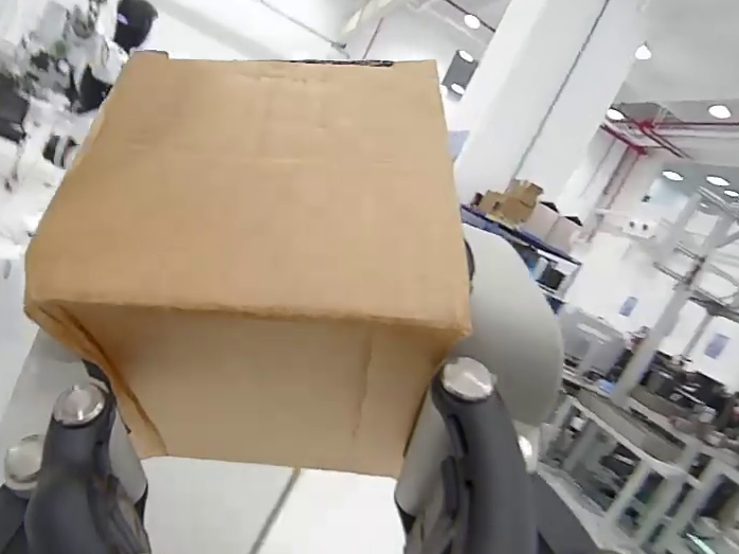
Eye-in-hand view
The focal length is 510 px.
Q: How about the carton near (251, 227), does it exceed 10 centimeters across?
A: No
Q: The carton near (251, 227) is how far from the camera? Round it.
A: 9 centimeters
